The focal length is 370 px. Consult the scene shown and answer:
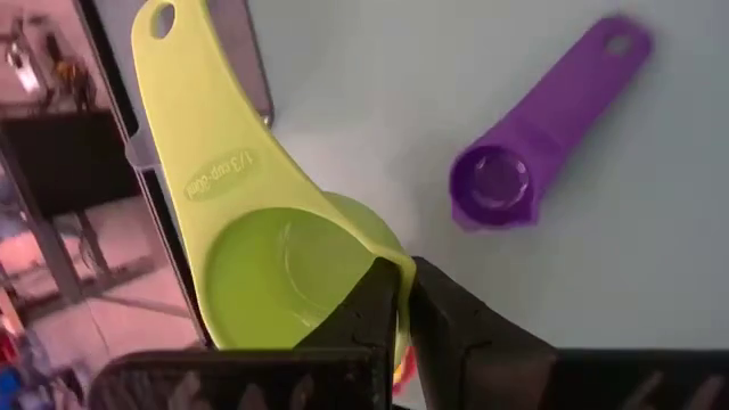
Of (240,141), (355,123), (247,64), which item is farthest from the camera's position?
(247,64)

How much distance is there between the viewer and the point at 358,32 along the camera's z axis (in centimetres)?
26.4

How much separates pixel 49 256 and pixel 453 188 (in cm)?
322.9

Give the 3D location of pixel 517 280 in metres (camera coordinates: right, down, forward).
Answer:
(0.102, 0.049, 0.250)

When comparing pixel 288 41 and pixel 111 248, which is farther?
pixel 111 248

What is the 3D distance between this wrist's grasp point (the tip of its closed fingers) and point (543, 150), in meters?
0.137

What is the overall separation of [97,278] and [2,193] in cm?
97.4

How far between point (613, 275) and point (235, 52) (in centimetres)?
34.1

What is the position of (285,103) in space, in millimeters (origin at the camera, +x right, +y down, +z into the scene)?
(-73, -93, 325)

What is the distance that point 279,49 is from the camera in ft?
1.017

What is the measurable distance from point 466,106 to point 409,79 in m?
0.045

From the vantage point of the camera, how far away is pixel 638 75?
0.597 ft

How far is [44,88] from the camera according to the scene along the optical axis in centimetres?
276.0

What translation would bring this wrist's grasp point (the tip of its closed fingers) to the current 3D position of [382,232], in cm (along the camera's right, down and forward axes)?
(-0.6, -1.1, 0.6)

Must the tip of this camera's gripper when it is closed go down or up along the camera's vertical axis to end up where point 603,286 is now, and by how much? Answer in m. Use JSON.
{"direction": "down", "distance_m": 0.028}

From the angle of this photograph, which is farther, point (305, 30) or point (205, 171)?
point (305, 30)

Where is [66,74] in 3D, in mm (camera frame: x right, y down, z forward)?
(-2214, -985, 2685)

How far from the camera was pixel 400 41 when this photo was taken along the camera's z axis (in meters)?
0.248

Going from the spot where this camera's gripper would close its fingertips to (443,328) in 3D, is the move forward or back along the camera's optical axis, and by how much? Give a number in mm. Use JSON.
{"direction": "back", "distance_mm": 42}

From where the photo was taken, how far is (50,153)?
218.4 cm

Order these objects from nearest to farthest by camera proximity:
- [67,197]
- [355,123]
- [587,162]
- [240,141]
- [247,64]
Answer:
[240,141] → [587,162] → [355,123] → [247,64] → [67,197]

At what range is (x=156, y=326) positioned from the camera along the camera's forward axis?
9.674 feet

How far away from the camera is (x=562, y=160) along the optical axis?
202 mm

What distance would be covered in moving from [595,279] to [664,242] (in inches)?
1.65

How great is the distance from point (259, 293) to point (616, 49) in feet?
0.658

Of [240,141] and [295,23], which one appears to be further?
[295,23]

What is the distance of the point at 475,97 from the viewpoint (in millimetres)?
230
